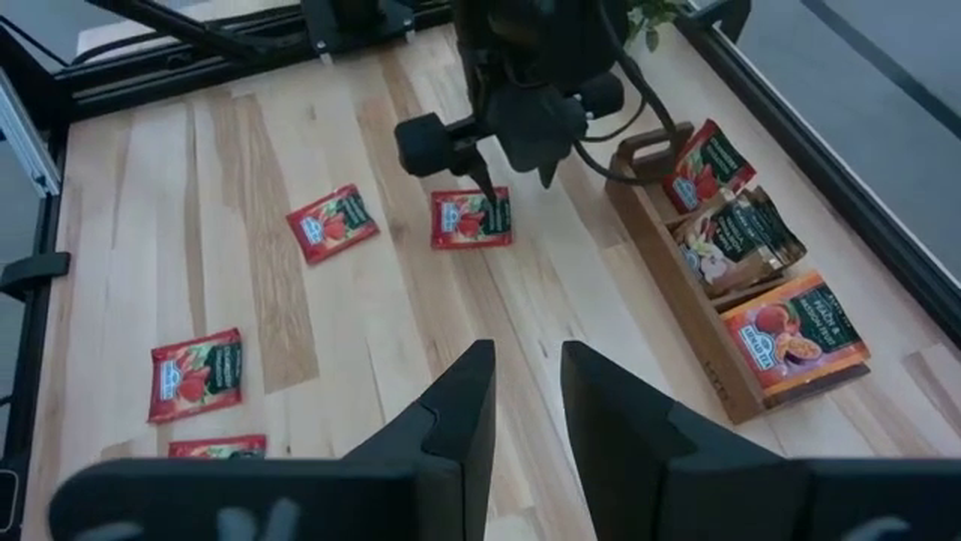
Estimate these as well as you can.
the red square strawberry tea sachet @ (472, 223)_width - 73 mm
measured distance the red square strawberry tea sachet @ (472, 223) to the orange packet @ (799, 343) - 280 mm
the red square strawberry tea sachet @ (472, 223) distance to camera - 464 mm
